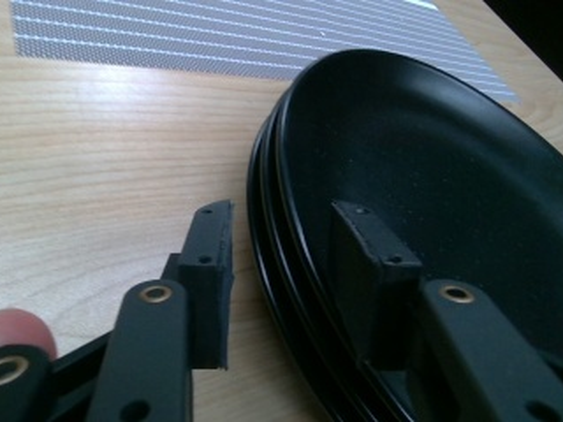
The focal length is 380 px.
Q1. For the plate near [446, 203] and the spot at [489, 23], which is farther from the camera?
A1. the spot at [489, 23]

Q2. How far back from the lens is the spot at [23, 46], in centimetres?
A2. 15.9 centimetres

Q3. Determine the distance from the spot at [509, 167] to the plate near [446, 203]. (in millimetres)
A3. 55 millimetres

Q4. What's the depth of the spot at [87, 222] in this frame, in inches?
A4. 5.2 inches

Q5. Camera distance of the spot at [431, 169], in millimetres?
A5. 215 millimetres

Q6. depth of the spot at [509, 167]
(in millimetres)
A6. 233 millimetres

